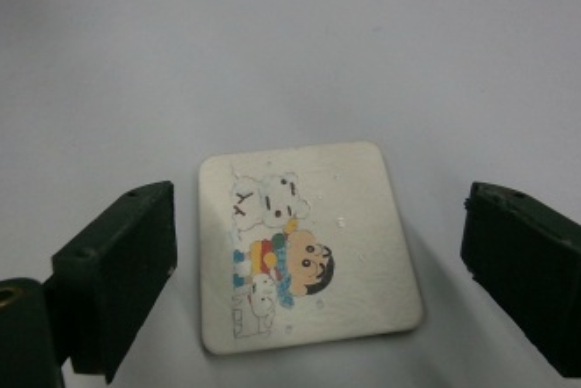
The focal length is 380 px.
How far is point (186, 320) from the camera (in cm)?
10.3
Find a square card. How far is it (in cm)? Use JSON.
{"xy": [308, 274], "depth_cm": 10.2}
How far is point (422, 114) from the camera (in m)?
0.131
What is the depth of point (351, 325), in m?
0.097
